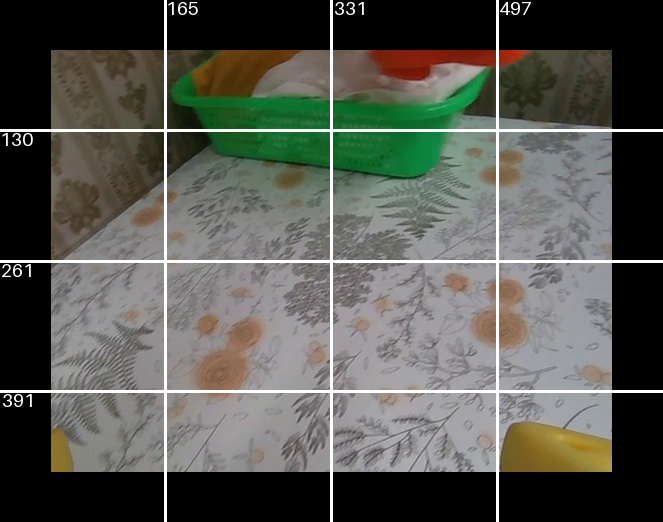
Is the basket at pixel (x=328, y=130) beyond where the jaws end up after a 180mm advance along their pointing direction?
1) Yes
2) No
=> 1
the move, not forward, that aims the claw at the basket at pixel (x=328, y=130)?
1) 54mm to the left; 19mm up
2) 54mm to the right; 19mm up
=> 2
